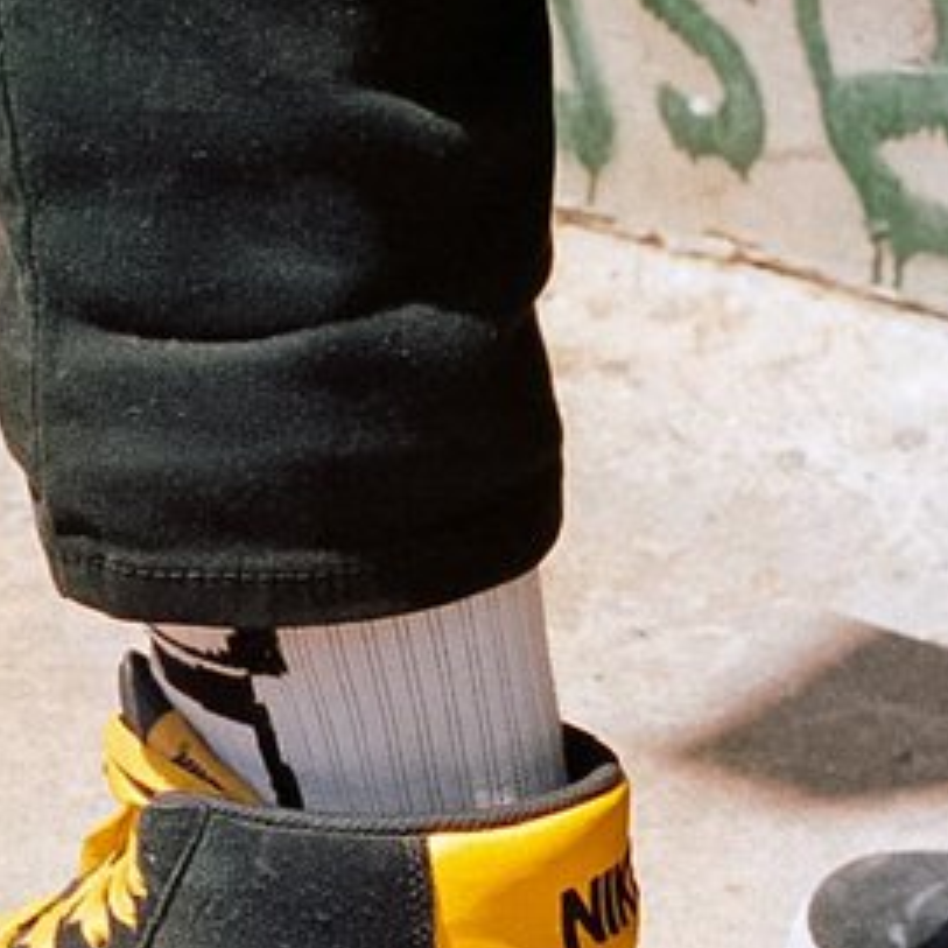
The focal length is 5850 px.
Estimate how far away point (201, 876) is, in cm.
146.2
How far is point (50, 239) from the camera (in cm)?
136.0
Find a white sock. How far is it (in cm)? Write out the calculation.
Location: (379, 704)
Opposite edges: (173, 697), (561, 711)
Size in pixels = √((561 - 173)² + (711 - 697)²) = 388 px
Actual size ≈ 9.6 cm
Depth = focal length · actual size / size in pixels = 5850 · 9.6 / 388 = 144.7 cm
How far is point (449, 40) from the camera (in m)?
1.353
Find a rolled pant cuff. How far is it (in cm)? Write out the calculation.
Location: (309, 575)
Opposite edges: (61, 589), (547, 554)
Size in pixels = √((547 - 61)² + (589 - 554)²) = 487 px
Actual size ≈ 11.5 cm
Depth = focal length · actual size / size in pixels = 5850 · 11.5 / 487 = 138.1 cm
